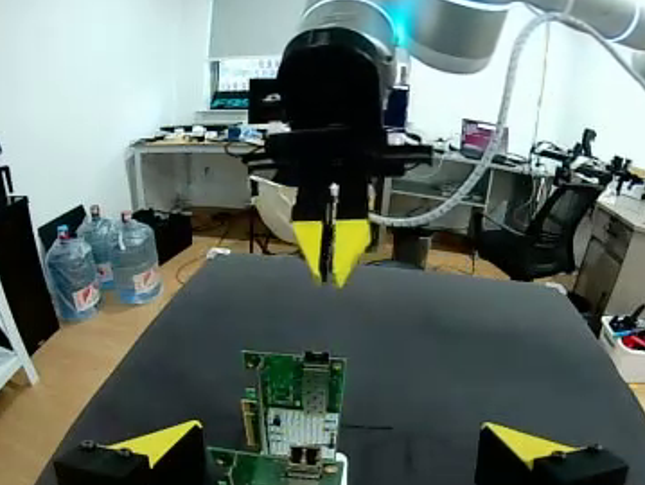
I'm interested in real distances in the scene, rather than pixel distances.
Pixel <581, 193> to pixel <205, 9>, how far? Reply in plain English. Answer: I'd say 3.21 meters.
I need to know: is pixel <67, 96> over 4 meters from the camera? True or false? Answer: False
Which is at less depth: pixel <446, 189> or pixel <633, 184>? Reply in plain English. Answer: Pixel <633, 184> is closer to the camera.
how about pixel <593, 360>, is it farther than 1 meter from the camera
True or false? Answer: False
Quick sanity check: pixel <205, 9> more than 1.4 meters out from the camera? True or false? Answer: True
